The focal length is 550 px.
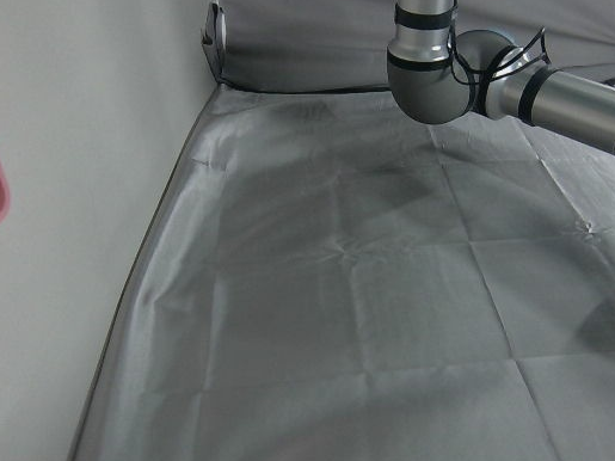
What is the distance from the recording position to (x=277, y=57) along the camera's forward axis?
4.032ft

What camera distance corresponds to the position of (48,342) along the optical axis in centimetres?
53.6

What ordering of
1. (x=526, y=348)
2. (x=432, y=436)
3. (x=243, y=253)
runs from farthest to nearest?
(x=243, y=253)
(x=526, y=348)
(x=432, y=436)

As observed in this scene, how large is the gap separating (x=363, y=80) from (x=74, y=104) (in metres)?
0.765

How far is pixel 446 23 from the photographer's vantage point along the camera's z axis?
0.723m

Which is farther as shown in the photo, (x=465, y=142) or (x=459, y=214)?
(x=465, y=142)

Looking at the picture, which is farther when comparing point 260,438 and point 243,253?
point 243,253

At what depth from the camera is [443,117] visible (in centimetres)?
82.1

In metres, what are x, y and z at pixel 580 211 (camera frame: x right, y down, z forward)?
(0.428, -0.029, 0.841)

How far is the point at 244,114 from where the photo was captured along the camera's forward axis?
3.529 ft

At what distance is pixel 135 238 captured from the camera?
74.6 centimetres

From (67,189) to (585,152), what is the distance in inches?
33.43

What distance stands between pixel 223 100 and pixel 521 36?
66.0 cm

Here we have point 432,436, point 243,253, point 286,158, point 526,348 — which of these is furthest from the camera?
point 286,158

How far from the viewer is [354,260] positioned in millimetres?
780

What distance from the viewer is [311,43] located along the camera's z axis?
4.007 feet

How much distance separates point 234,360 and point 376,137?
549 mm

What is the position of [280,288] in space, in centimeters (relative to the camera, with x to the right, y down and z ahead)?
(-3.6, 7.7, 74.3)

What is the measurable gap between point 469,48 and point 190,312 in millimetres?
563

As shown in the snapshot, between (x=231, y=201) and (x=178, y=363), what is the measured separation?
307 millimetres

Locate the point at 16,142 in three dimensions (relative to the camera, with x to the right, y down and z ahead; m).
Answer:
(-0.251, -0.076, 0.487)

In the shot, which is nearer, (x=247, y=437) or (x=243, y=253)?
(x=247, y=437)

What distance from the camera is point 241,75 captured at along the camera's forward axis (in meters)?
1.232
